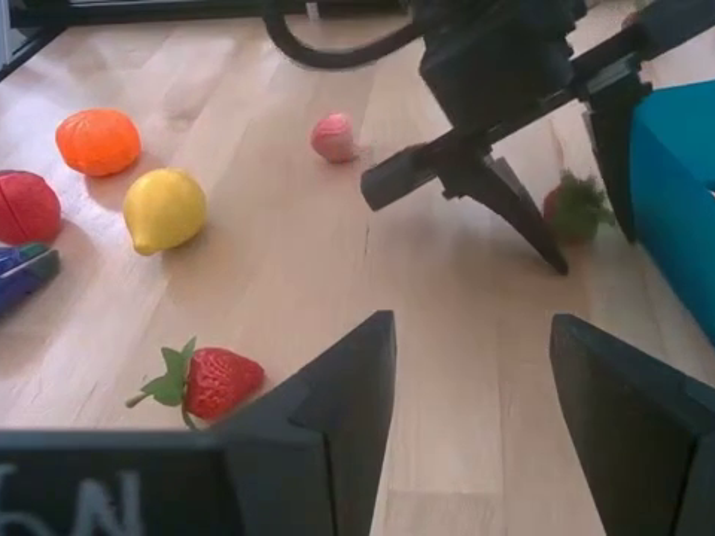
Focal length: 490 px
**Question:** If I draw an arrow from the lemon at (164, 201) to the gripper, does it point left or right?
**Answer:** right

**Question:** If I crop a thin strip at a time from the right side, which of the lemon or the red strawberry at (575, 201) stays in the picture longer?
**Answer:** the lemon

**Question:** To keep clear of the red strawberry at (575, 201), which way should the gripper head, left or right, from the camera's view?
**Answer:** left

